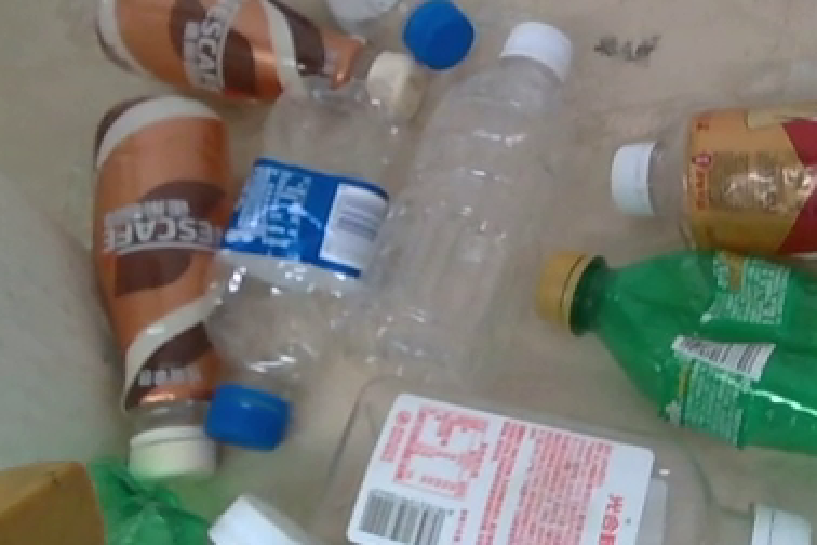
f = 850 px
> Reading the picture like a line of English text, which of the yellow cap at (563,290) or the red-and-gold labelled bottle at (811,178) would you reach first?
The yellow cap
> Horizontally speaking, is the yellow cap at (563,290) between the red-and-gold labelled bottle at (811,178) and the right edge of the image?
No
